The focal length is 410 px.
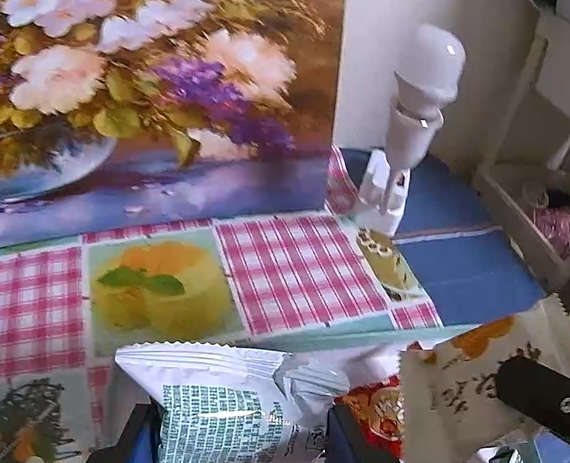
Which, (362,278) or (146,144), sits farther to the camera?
(362,278)

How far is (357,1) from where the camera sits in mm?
387

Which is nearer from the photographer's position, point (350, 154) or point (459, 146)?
point (350, 154)

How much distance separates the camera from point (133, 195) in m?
0.337

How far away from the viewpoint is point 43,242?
322 mm

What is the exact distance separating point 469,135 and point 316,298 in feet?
1.319

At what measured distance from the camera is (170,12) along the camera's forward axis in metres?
0.277

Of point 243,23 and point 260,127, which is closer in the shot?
point 243,23

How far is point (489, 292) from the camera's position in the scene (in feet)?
1.233

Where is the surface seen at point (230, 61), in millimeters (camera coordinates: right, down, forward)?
(-41, -142, 313)

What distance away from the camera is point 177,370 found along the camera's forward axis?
99mm

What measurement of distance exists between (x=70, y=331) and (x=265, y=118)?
23.7cm

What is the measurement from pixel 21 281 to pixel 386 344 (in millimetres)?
299

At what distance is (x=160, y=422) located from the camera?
0.324 feet

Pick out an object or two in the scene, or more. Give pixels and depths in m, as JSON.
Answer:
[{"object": "flower painting", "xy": [41, 54], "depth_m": 0.253}, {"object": "checked cloth", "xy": [16, 319], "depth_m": 0.259}]

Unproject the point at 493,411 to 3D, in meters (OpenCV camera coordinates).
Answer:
(0.083, 0.064, 0.130)

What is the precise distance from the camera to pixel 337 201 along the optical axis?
436 mm

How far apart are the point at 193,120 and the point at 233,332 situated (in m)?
0.177
